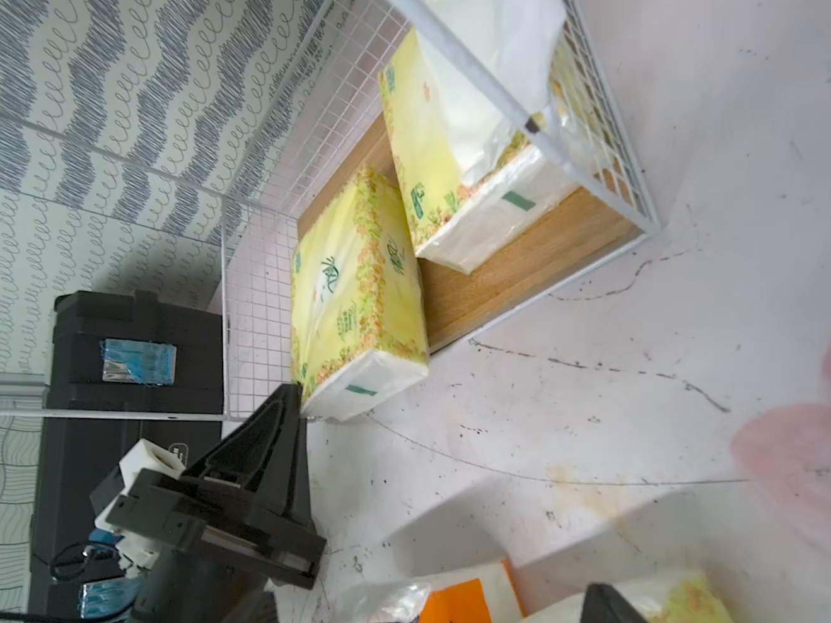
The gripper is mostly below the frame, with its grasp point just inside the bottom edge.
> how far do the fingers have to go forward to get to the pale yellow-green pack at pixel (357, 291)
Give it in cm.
Approx. 17.0 cm.
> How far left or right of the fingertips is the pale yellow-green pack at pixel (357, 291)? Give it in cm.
About 4.0 cm left, I think.
